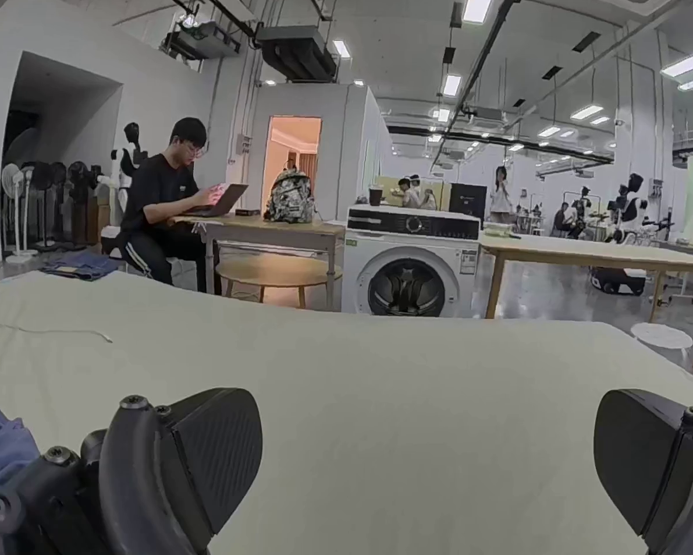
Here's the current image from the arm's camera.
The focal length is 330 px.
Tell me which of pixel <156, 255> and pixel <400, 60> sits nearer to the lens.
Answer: Pixel <156, 255>.
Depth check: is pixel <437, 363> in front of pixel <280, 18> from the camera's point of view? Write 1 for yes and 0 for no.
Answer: 1
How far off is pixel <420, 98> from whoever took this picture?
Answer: ~26.0 ft.
